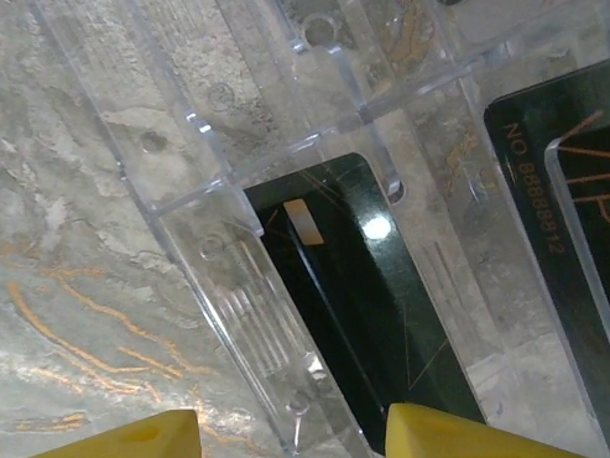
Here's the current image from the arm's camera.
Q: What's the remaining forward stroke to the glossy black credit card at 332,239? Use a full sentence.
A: In the pointing direction, the distance still to close between the jaws and the glossy black credit card at 332,239 is 1.0 inches.
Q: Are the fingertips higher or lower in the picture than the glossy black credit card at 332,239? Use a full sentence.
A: In the picture, the fingertips appear lower than the glossy black credit card at 332,239.
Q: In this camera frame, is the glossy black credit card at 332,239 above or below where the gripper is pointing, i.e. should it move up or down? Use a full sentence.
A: From the wrist cam's viewpoint, getting the tool on the glossy black credit card at 332,239 means going up.
